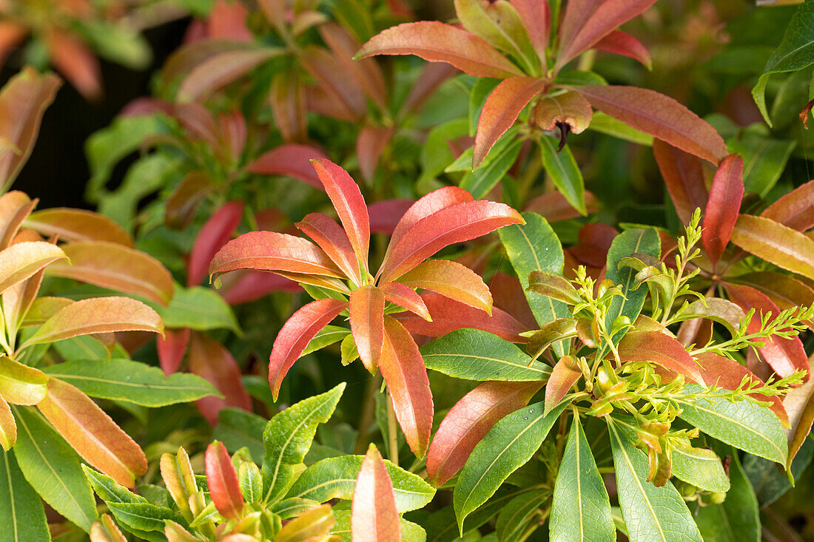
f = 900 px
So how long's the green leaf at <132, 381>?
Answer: 62 millimeters
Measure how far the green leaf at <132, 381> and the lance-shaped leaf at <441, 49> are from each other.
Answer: 161 millimeters
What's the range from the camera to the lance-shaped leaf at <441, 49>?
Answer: 320 millimeters
